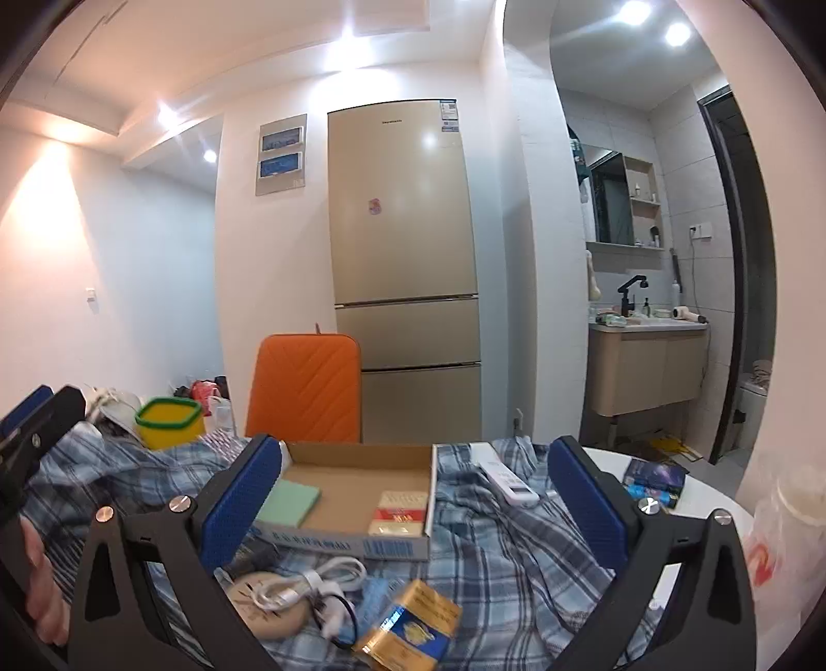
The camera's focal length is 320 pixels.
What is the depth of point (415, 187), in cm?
105.3
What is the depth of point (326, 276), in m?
1.63
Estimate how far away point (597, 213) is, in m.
1.47
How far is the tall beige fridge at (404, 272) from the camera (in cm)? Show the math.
True size ≈ 51.0 cm
Opposite edges: (334, 277), (475, 268)
Size in pixels = √((475 − 334)² + (277 − 268)²) = 141 px
Distance = focal length × true size ÷ size in pixels = 320 × 51.0 ÷ 141 = 115.7 cm
